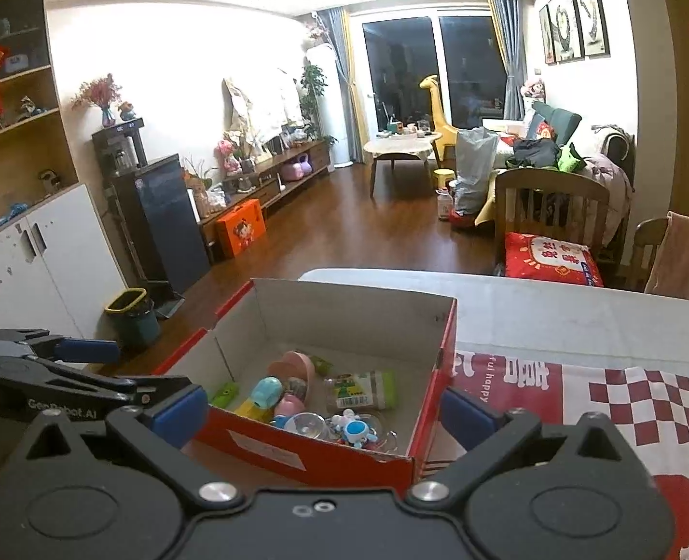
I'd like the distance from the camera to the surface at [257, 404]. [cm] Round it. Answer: Somewhere near 37 centimeters.
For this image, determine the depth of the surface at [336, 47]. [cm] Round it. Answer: Looks like 414 centimeters.
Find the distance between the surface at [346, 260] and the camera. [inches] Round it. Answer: Roughly 95 inches.
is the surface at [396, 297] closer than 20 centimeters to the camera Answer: No.
